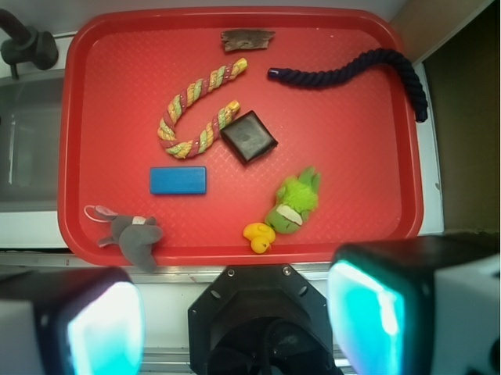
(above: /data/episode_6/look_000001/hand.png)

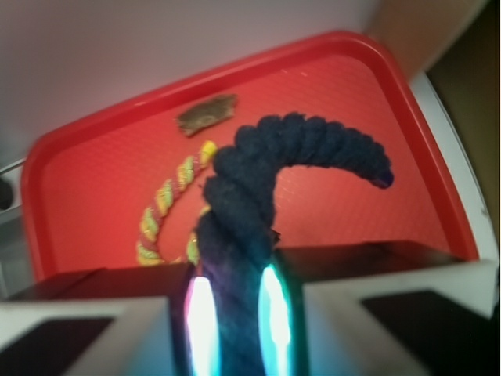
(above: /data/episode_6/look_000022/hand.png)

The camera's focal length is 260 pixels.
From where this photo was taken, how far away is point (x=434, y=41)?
Roughly 19.3 cm
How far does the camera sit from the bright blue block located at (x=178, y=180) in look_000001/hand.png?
Roughly 29.8 cm
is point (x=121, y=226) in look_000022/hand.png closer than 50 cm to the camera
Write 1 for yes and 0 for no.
1
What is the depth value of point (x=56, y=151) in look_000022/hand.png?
Roughly 28.8 cm
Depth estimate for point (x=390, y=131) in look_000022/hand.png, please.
Roughly 25.8 cm
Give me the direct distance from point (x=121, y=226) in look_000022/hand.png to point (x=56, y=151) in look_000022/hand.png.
Roughly 12.2 cm
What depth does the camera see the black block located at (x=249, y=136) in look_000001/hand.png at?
Roughly 29.5 cm
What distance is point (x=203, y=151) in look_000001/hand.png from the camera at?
Roughly 30.6 cm
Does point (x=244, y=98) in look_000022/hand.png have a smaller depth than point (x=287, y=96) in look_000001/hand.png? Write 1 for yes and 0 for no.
1
